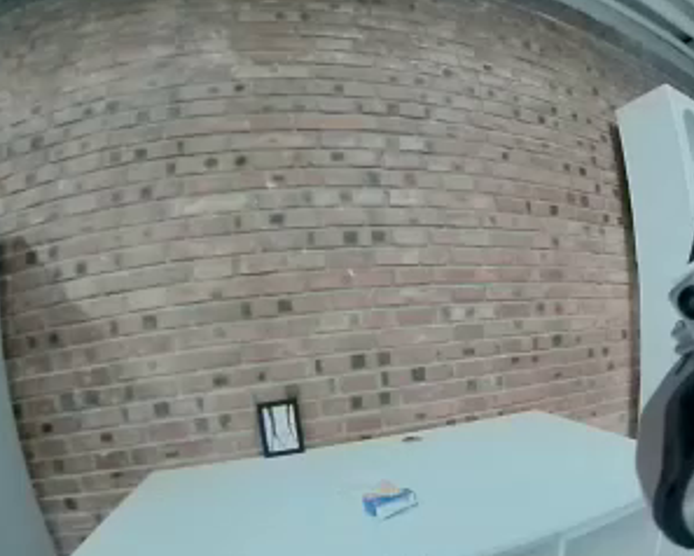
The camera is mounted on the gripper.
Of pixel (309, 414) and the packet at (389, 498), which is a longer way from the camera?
pixel (309, 414)
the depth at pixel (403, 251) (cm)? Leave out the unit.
107.2
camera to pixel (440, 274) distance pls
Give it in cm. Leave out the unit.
108.1
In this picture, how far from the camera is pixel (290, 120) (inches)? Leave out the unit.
42.6
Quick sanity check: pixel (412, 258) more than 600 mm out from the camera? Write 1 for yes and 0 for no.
1
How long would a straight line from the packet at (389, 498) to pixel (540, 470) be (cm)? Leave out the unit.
34.4
